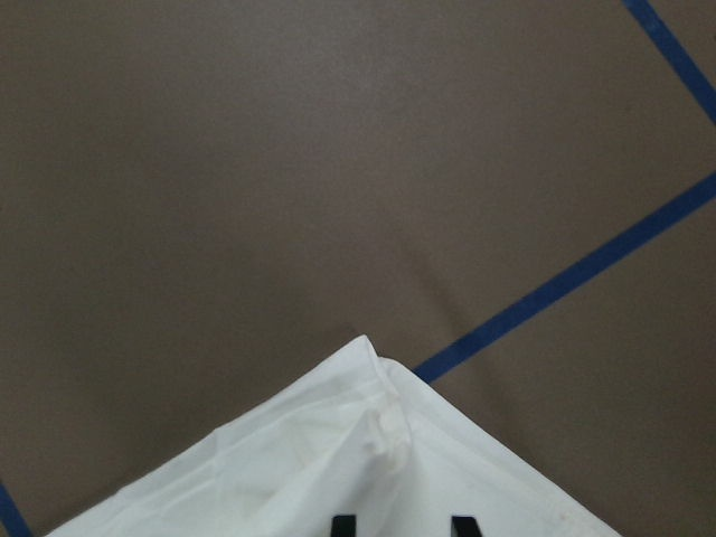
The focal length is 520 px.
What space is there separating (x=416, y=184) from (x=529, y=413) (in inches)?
4.65

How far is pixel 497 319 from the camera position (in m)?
0.242

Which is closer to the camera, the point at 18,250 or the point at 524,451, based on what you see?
the point at 524,451

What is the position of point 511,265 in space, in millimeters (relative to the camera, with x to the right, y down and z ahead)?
(71, -1, 240)

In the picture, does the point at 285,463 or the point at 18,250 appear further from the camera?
the point at 18,250

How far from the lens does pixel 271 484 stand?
24.3cm

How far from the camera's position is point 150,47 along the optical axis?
0.871ft

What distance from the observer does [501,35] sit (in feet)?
0.834

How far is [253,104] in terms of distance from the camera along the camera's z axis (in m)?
0.260

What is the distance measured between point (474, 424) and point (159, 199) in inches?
7.41

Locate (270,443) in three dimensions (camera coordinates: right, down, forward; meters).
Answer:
(-0.042, 0.084, 0.245)

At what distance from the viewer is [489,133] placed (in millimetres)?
246

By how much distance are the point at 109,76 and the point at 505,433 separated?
26.4 centimetres

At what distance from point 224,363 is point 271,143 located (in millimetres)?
110

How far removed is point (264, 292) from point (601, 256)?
16.1 centimetres

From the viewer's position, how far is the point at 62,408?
256mm

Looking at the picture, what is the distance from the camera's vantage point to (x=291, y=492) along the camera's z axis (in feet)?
0.794

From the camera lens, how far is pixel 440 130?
248 mm

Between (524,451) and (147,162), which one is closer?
(524,451)

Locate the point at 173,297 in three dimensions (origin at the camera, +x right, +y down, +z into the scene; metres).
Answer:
(-0.092, 0.015, 0.256)

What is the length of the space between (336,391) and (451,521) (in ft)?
0.258
